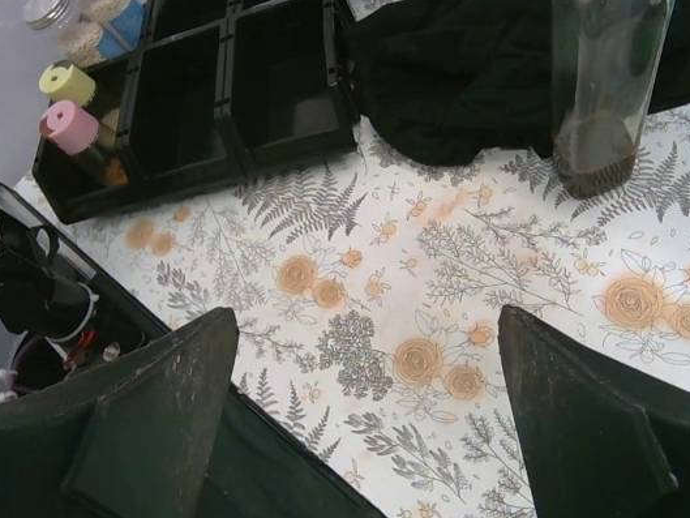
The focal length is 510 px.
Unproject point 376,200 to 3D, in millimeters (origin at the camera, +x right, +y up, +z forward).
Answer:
(31, 57, 496)

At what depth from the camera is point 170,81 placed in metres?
0.622

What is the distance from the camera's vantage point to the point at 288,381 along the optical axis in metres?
0.450

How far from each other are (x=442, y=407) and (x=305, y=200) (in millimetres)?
248

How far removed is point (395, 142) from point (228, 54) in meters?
0.200

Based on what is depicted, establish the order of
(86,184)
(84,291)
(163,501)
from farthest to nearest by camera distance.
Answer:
(86,184) > (84,291) > (163,501)

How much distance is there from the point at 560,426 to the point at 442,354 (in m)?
0.318

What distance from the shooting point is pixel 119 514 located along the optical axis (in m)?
0.084

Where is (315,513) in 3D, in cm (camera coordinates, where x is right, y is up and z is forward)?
(-2.3, -19.6, 39.6)

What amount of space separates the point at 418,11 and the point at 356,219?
0.243m

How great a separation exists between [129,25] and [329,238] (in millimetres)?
394

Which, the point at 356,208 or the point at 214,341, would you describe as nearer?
the point at 214,341

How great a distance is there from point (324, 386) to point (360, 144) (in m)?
0.249

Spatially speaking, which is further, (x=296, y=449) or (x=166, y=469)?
(x=296, y=449)

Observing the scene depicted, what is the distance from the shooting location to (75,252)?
0.616 m

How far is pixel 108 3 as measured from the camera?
614 millimetres

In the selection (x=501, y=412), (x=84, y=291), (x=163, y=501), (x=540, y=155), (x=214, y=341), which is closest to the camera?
(x=163, y=501)

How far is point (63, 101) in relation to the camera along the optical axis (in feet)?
1.809

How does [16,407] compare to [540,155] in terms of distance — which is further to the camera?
[540,155]

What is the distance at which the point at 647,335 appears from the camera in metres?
0.363

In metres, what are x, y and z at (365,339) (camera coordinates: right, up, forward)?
(0.018, -0.069, 0.440)

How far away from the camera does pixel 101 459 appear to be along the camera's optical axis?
0.258 feet

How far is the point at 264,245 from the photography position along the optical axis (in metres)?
0.521
